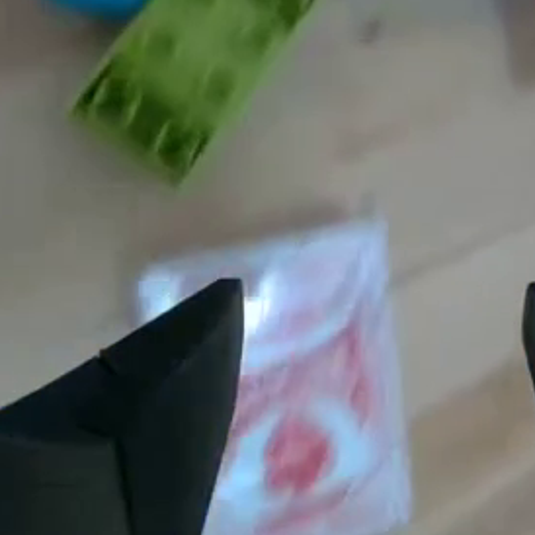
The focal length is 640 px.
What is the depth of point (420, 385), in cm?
21.0
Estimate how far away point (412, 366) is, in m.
0.208
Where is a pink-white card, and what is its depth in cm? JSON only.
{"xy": [286, 375], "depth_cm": 18.9}
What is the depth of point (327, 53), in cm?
18.6
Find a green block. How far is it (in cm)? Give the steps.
Location: (198, 67)
Endpoints: (147, 0), (256, 86)
Span in the image = √((256 − 147)² + (86 − 0)²) = 139 px
Real span ≈ 3.2 cm
Distance = focal length × real span ÷ span in the image = 640 × 3.2 ÷ 139 = 14.7 cm
